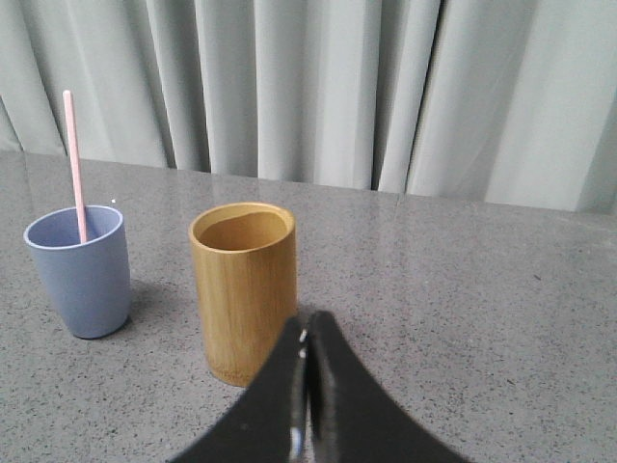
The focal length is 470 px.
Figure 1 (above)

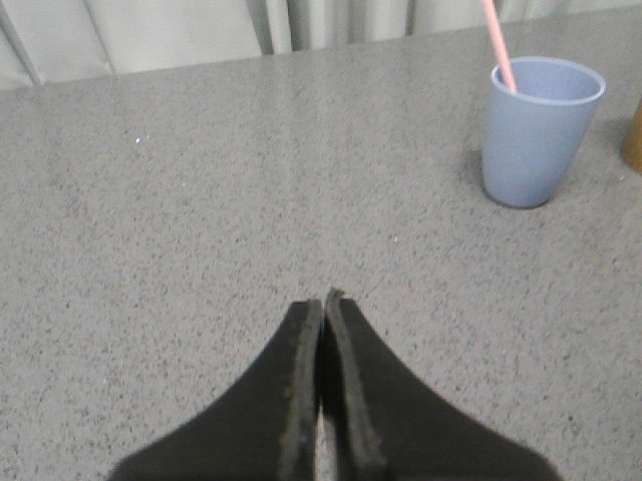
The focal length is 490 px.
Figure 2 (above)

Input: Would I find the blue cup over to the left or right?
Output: right
